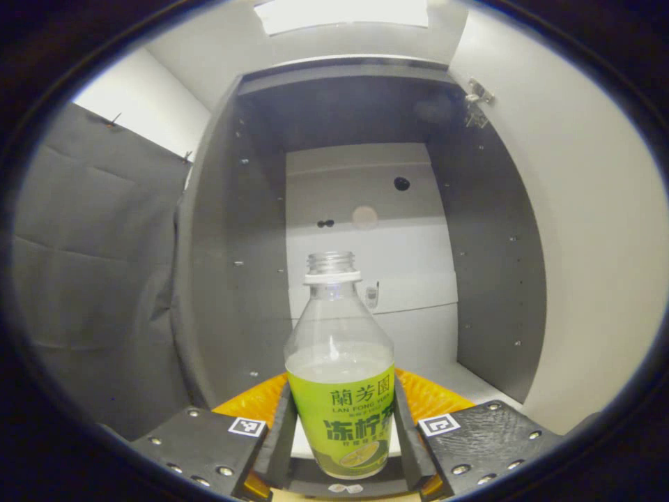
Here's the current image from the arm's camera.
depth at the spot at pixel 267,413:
76 millimetres
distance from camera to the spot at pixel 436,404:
74 millimetres
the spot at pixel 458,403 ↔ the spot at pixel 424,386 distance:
28 millimetres
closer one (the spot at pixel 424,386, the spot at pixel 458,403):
The spot at pixel 458,403
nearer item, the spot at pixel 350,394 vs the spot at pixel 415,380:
The spot at pixel 350,394
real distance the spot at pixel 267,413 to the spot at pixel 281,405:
12 millimetres
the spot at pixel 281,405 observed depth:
87 millimetres
